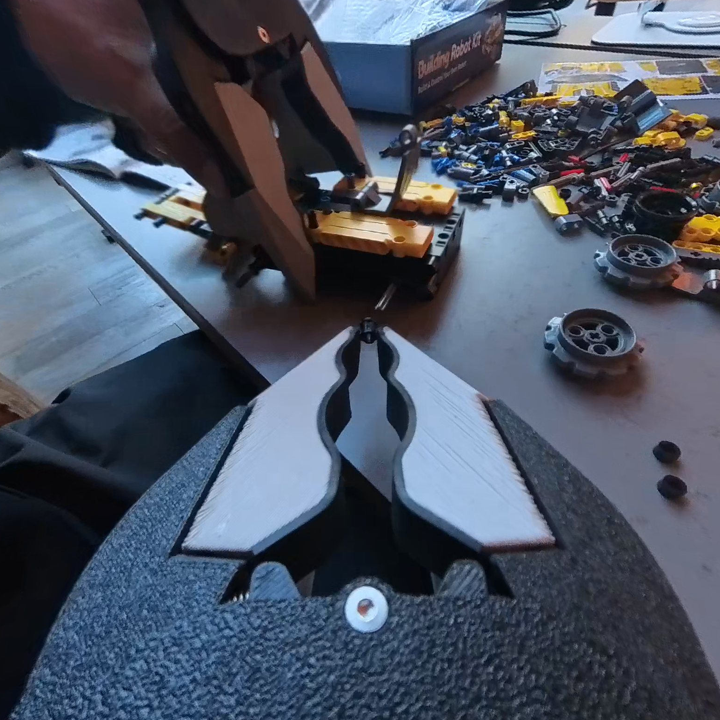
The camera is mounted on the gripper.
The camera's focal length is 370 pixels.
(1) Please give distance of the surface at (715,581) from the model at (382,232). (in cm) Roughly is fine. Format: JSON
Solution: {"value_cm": 18}
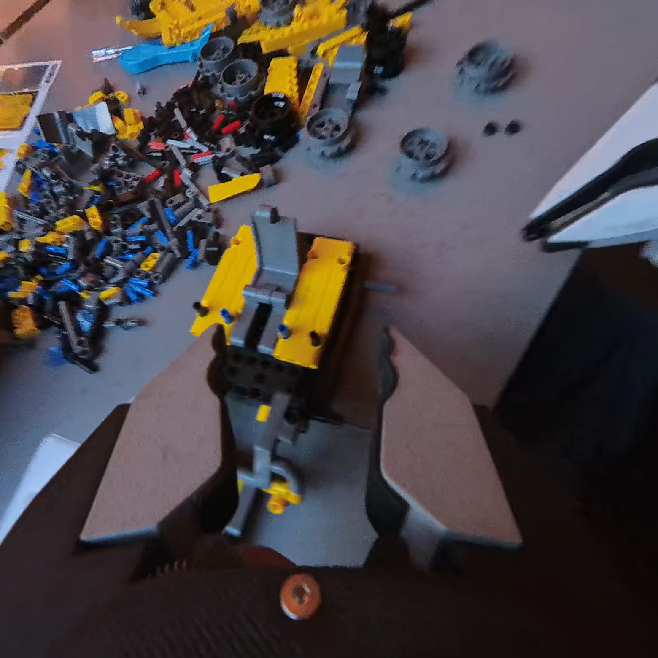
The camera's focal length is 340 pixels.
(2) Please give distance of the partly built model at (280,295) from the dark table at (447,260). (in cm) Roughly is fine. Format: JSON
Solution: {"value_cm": 11}
